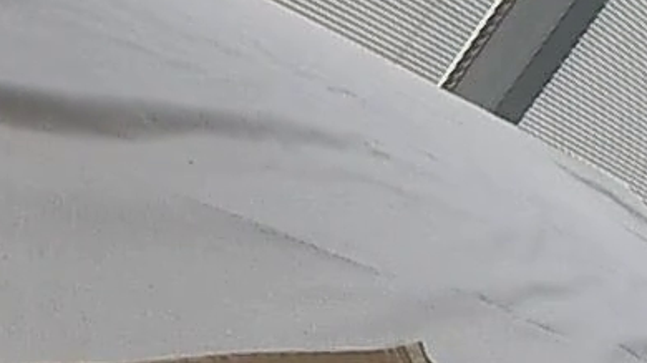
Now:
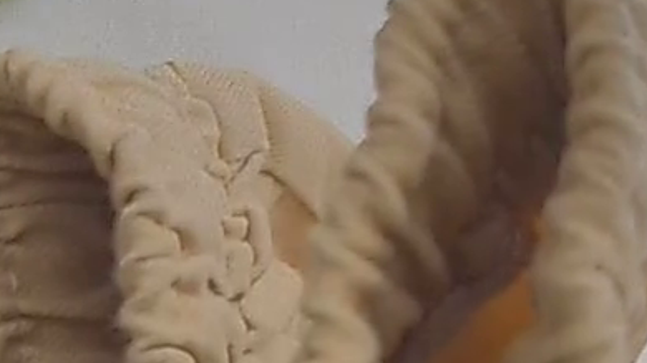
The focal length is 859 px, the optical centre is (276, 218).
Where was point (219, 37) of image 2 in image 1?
out of view
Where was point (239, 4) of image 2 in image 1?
out of view
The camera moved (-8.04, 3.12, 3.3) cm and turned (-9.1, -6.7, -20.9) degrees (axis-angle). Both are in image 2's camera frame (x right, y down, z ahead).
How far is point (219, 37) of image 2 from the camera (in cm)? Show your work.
In image 1: out of view, so can't triangulate
Depth by eye ≈ 32.7 cm
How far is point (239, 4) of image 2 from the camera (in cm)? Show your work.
In image 1: out of view, so can't triangulate
Depth by eye ≈ 34.8 cm
